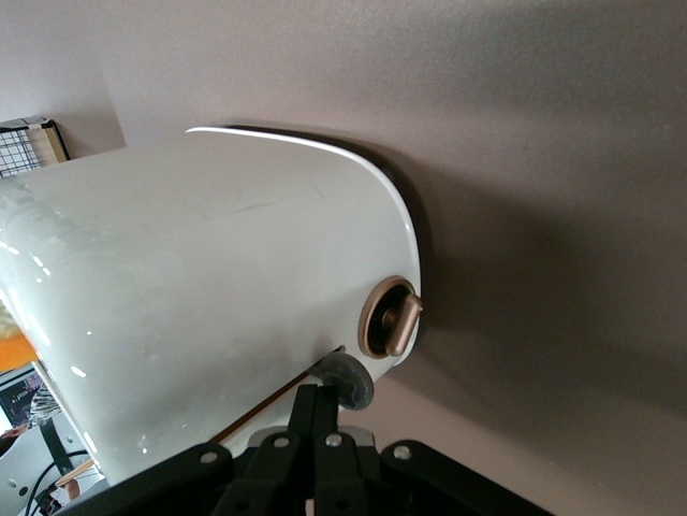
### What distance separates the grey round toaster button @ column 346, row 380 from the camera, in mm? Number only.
153

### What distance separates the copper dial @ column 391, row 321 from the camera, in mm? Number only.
188

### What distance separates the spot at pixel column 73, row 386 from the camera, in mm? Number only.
116

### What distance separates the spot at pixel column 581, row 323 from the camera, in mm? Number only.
173

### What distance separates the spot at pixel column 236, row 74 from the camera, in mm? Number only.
268

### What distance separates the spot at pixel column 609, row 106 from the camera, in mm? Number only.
138

